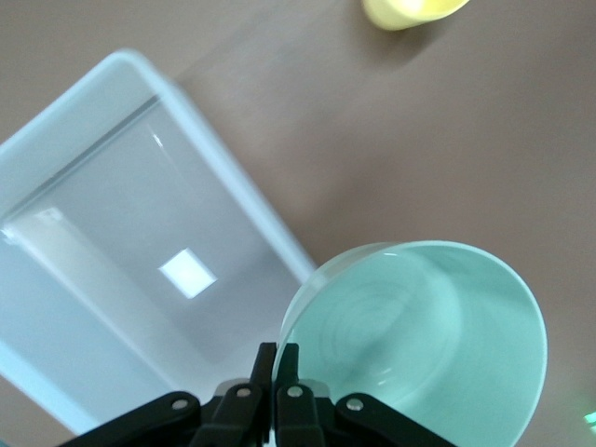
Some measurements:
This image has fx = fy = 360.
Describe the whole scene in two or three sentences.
A black gripper at the bottom of the view is at the rim of a pale mint-green cup-like container. To its left is a clear or whitish rectangular plastic tub, and part of a yellow object shows at the top edge. Everything is over a plain brownish surface, with a small bright green patch at the right edge.
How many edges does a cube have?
Twelve edges
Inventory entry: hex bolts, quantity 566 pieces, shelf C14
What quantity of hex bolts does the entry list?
The entry lists 566 pieces.
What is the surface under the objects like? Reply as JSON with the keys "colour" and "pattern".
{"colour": "greyish brown", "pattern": "plain"}
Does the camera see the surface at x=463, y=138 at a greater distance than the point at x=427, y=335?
Yes.
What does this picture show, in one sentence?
It shows a black gripper at the edge of a light green round container, beside a translucent rectangular tub on a plain surface.
